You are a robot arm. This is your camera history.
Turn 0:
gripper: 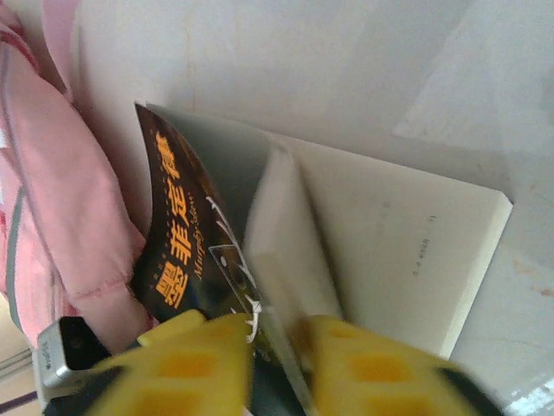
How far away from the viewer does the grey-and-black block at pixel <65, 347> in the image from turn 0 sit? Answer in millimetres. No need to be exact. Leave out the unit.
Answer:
226
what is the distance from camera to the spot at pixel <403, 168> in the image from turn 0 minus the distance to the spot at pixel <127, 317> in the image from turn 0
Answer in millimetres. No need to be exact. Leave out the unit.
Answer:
-116
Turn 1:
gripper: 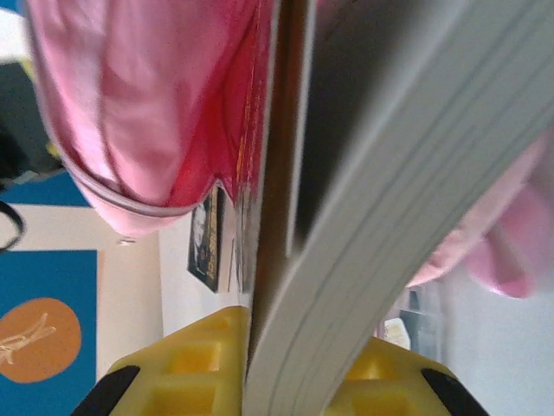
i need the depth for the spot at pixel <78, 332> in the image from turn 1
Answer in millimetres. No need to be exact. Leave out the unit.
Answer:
735
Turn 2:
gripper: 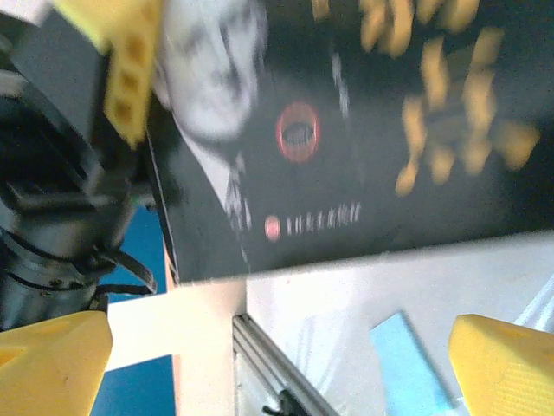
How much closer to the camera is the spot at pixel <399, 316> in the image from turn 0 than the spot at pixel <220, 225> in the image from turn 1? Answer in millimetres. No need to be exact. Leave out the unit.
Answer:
356
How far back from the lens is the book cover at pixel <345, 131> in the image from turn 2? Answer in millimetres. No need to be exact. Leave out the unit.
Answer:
96
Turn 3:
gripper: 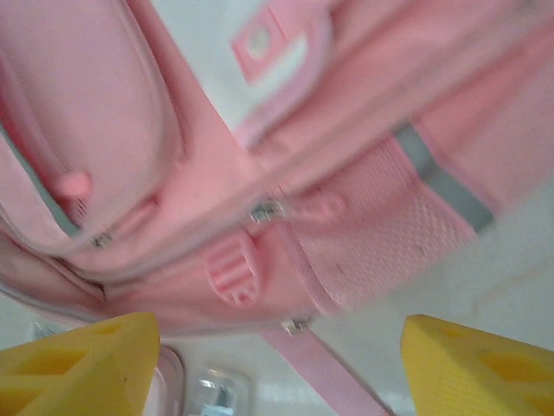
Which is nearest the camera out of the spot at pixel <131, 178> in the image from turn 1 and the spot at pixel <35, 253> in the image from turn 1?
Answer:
spot at pixel <131, 178> in the image from turn 1
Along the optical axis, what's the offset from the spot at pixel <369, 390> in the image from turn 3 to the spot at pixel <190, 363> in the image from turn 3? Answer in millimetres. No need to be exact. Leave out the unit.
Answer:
44
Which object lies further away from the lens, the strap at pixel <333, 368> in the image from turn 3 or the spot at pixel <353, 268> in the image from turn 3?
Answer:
strap at pixel <333, 368> in the image from turn 3
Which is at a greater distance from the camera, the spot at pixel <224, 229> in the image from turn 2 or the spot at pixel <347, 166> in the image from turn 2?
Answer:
spot at pixel <224, 229> in the image from turn 2
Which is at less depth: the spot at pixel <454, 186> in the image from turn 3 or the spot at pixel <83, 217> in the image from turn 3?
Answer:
spot at pixel <454, 186> in the image from turn 3
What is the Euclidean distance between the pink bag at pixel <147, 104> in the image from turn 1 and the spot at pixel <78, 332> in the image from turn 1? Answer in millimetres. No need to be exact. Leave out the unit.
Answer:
731
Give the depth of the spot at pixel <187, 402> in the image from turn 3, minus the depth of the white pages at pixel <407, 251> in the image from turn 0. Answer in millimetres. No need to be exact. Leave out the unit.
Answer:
119
